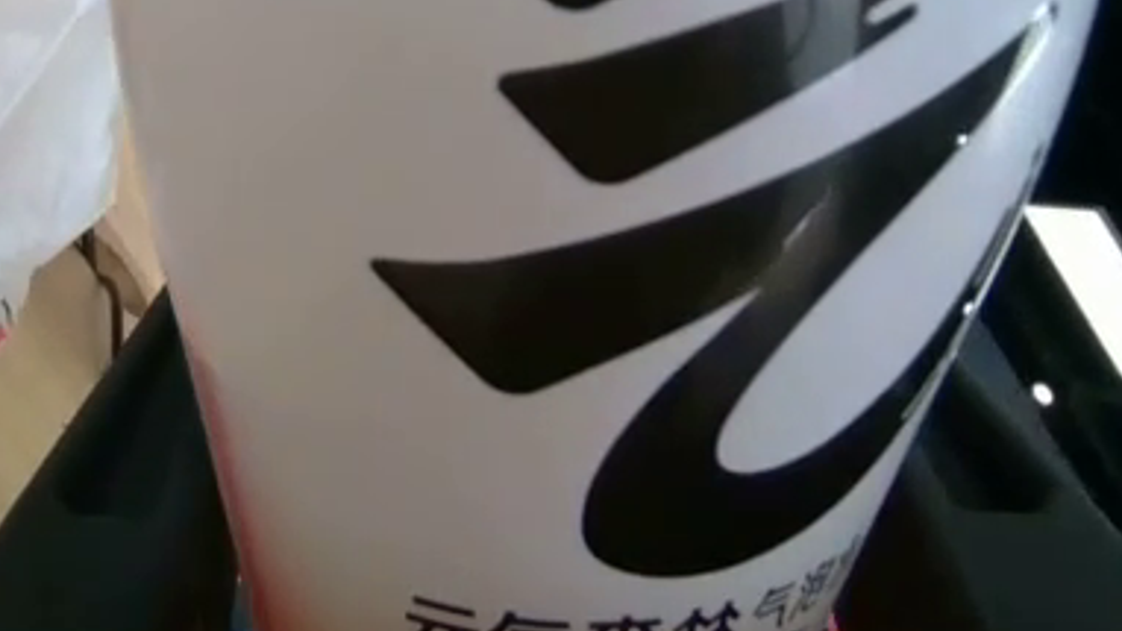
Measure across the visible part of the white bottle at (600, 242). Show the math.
True size: about 5.7 cm
Opposite edges: (163, 242), (1008, 242)
Apparent size = 1008 - 163 = 845 px
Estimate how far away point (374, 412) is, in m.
0.064
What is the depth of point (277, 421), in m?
0.068
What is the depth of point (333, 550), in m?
0.073
